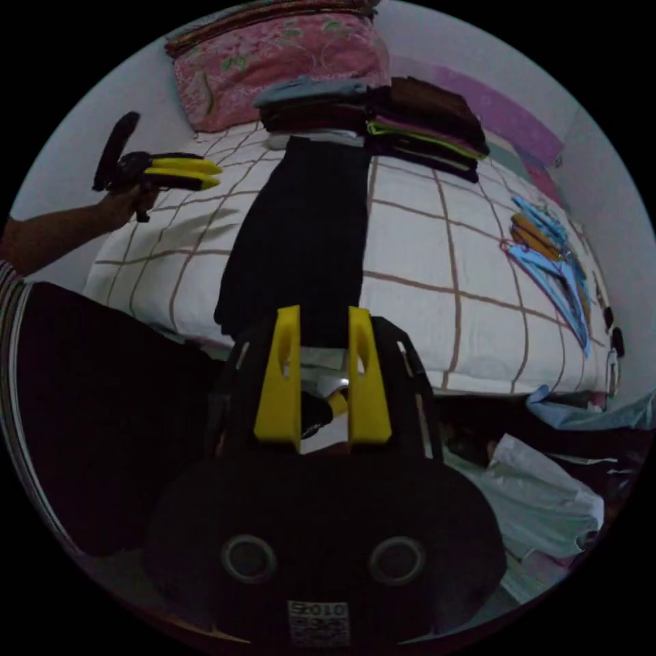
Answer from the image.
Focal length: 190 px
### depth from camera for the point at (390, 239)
38 centimeters

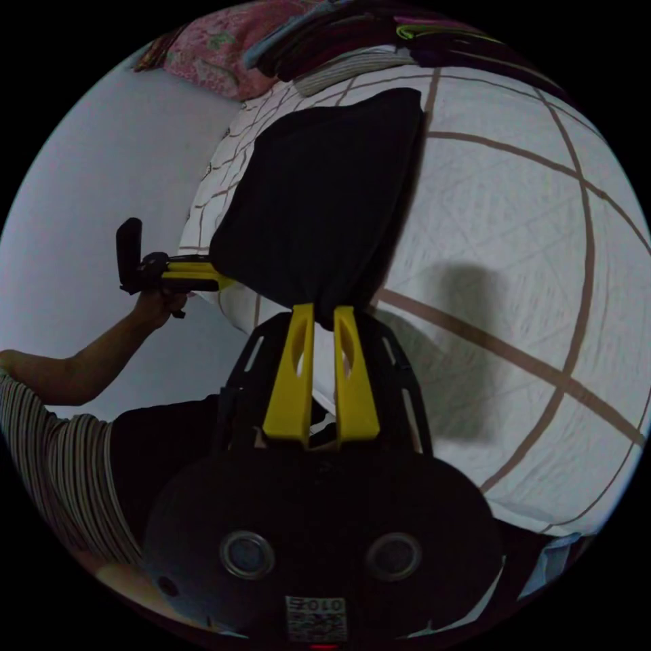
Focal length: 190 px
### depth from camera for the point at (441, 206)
15 centimeters

